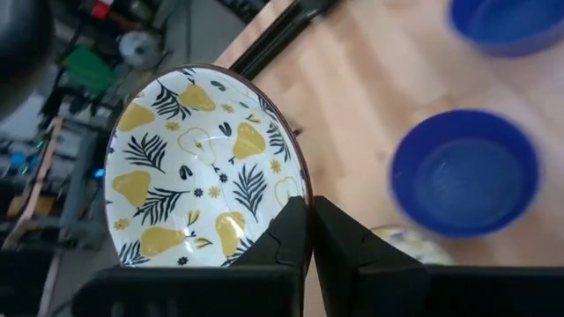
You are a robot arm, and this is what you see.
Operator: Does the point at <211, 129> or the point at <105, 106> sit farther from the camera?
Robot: The point at <105, 106>.
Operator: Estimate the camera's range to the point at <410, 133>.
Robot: 29.0 cm.
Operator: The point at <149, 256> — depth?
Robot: 14.6 cm.
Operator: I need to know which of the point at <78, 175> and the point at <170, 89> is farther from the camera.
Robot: The point at <78, 175>.
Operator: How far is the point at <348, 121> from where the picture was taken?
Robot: 41.4 cm.
